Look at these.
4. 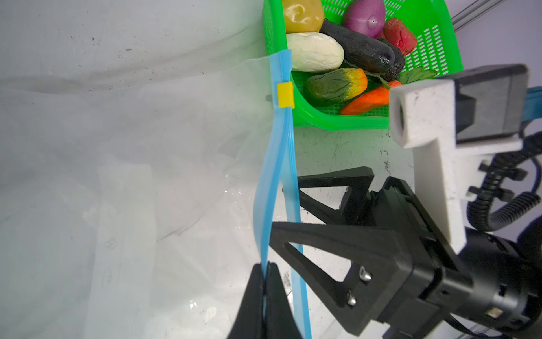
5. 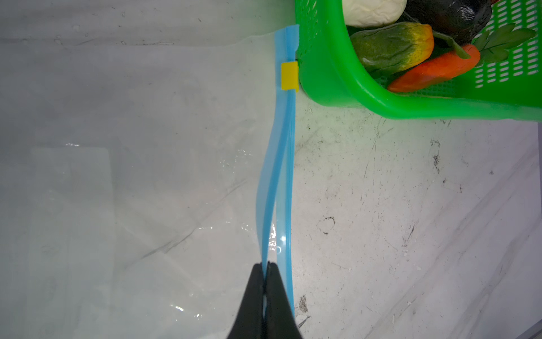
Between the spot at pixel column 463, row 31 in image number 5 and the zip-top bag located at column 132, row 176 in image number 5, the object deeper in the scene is the spot at pixel column 463, row 31 in image number 5.
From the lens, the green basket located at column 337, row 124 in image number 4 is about 20.9 cm away.
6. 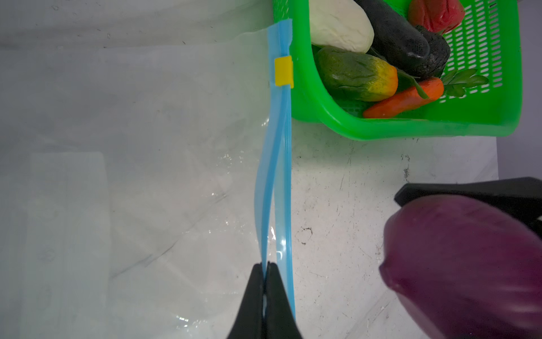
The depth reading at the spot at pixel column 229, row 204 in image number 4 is 24.9 cm.
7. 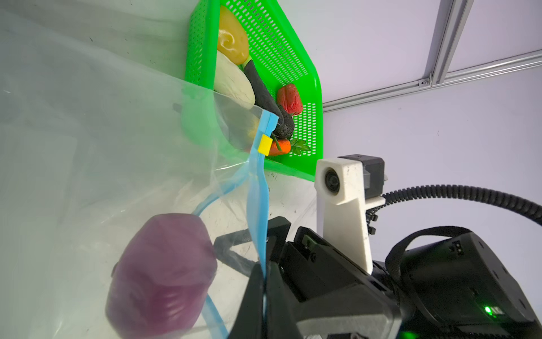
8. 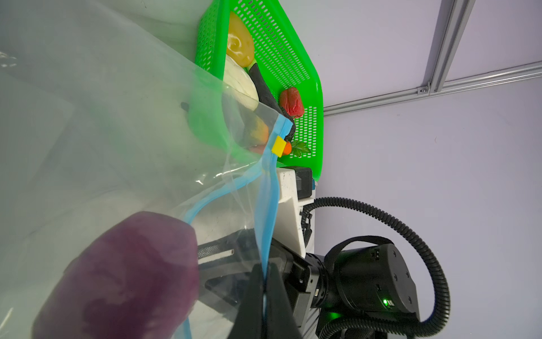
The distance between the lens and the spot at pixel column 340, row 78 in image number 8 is 64.2 cm.
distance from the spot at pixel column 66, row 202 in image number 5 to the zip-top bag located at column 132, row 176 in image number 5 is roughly 4.6 cm
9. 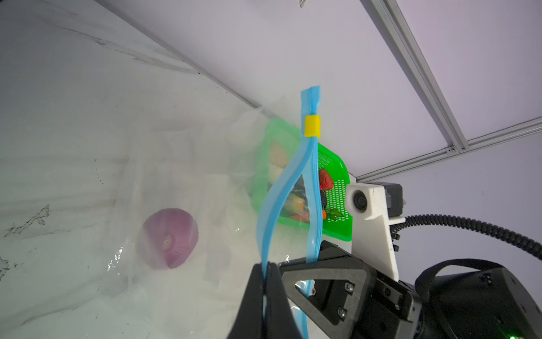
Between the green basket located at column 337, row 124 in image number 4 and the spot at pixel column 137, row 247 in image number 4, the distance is 25.0 cm.
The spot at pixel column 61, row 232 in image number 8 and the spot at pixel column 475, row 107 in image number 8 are 96.3 cm apart.
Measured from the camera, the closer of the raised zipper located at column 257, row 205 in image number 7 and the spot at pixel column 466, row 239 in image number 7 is the raised zipper located at column 257, row 205 in image number 7.
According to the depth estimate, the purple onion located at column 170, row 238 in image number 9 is 35.4 cm from the camera.
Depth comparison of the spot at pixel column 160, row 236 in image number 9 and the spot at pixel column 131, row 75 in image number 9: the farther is the spot at pixel column 131, row 75 in image number 9.
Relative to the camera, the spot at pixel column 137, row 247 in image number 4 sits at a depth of 20.6 cm.
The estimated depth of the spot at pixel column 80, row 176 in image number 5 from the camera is 14.6 cm.
